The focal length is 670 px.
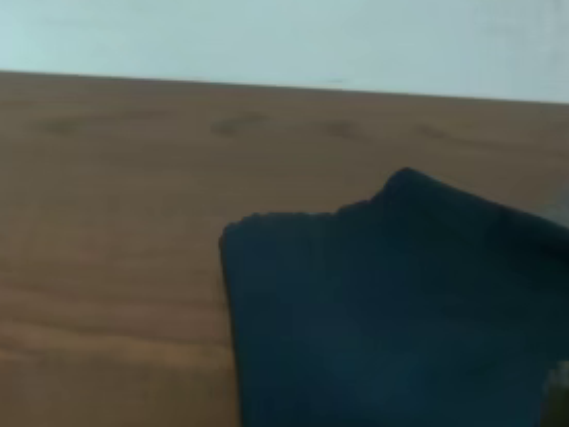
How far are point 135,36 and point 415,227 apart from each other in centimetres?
30.9

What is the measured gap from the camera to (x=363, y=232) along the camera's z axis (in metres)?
0.41

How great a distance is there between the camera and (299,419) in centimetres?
28.8

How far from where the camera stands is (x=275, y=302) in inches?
13.57

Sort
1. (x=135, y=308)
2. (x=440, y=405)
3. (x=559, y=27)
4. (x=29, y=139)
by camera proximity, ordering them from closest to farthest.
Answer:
1. (x=440, y=405)
2. (x=135, y=308)
3. (x=29, y=139)
4. (x=559, y=27)

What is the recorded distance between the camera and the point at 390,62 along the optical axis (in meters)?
0.60

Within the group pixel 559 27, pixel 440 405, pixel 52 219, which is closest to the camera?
pixel 440 405

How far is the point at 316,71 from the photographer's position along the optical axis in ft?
1.96

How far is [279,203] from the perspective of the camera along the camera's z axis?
0.45 meters

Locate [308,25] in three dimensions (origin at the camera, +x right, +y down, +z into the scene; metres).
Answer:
(0.019, -0.161, 0.574)

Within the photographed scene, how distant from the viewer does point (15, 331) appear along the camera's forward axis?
0.33m

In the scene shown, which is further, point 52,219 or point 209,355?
point 52,219

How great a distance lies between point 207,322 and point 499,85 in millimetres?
393

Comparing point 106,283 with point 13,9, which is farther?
point 13,9

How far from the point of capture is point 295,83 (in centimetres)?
60.4

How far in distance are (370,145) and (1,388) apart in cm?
33.4

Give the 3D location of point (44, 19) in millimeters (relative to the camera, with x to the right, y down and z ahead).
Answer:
(-210, -169, 556)

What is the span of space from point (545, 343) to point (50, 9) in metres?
0.46

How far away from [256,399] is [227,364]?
0.03m

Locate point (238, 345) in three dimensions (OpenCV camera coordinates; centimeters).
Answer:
(-2.3, 6.3, 32.3)

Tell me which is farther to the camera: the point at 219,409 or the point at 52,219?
the point at 52,219

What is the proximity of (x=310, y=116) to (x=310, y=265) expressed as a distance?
221 mm

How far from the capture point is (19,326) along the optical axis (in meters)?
0.33
